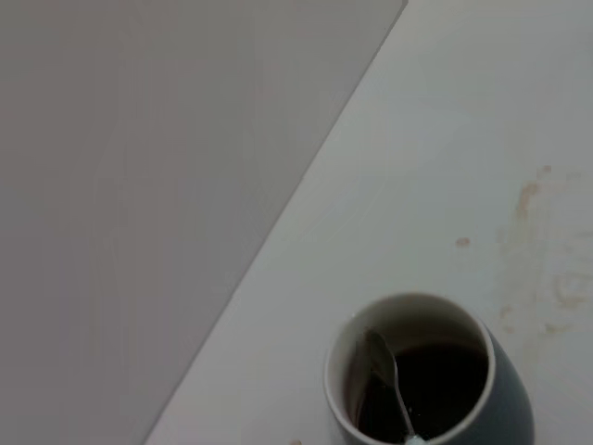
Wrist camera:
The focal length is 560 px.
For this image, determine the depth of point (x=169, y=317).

about 41.3 centimeters

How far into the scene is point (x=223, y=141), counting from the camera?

about 44.0 centimeters

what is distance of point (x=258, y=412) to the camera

about 38.6 centimeters

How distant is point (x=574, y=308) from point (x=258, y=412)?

about 21.0 centimeters

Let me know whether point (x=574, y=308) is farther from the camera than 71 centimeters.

no

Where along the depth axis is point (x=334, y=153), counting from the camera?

about 53.4 centimeters

